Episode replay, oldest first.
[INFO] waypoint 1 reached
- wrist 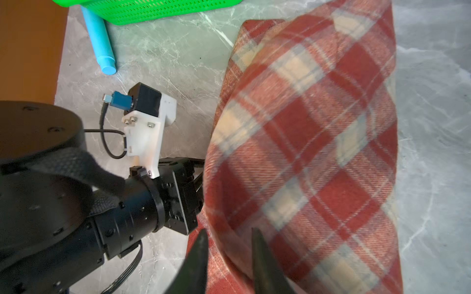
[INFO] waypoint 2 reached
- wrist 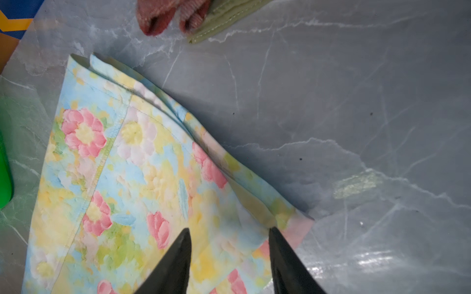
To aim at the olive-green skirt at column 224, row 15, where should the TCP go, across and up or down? left 0.002 meters; up 0.112 meters
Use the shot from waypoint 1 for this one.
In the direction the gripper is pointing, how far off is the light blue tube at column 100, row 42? about 0.318 meters
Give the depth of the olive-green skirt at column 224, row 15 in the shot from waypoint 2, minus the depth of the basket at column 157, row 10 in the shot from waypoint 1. -0.169 meters
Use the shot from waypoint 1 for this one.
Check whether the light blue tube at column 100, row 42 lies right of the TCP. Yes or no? no
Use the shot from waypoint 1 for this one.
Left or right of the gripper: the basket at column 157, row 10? left
